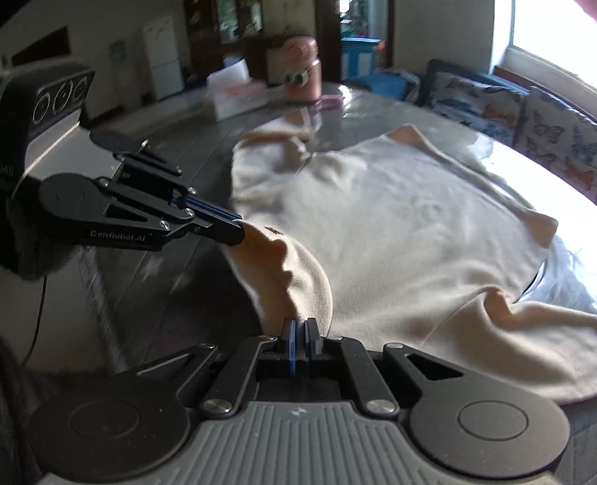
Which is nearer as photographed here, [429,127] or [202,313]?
[202,313]

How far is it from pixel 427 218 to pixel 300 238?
138 mm

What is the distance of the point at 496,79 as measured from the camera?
1138 mm

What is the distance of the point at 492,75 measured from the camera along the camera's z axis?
1.196 m

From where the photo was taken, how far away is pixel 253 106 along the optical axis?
0.518 metres

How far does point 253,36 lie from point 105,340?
10.197 feet

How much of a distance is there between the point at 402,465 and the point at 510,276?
0.252 meters

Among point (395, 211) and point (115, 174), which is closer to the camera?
point (115, 174)

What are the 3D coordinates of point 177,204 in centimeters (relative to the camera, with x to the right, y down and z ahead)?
(-9.7, -4.4, 20.5)

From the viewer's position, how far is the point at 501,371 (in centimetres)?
13.3

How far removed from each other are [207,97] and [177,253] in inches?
15.85

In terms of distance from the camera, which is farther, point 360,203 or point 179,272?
point 360,203

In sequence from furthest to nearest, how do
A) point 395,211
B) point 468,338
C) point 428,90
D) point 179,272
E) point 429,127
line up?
point 428,90 → point 429,127 → point 395,211 → point 179,272 → point 468,338

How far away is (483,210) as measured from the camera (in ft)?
0.904

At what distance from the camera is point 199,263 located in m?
0.238

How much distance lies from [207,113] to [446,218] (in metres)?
0.505

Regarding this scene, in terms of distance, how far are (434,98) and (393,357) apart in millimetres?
1852

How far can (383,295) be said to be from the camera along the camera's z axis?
0.611ft

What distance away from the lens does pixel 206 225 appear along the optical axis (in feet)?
0.677

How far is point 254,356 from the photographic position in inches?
3.19

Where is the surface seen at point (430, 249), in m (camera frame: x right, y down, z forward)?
(0.122, -0.009, 0.236)

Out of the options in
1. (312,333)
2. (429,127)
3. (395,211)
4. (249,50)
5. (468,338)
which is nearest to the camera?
(312,333)

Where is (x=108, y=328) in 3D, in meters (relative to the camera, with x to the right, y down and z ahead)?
(-0.163, 0.059, 0.192)
